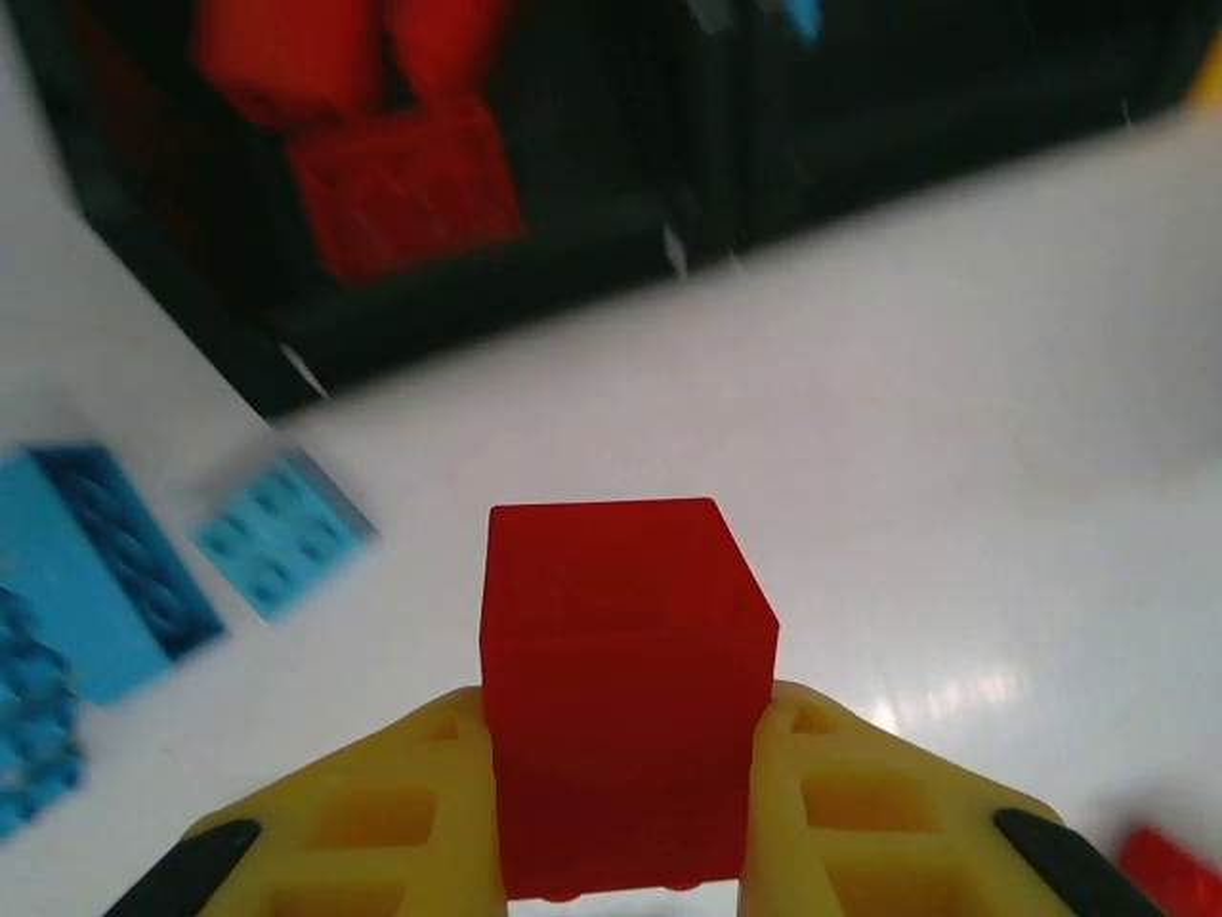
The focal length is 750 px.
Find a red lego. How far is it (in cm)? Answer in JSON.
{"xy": [631, 625], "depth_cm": 8.1}
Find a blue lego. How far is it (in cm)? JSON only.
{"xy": [287, 533], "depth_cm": 18.8}
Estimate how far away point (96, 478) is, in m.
0.192
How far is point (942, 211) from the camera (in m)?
0.217
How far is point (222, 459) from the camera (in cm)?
20.5
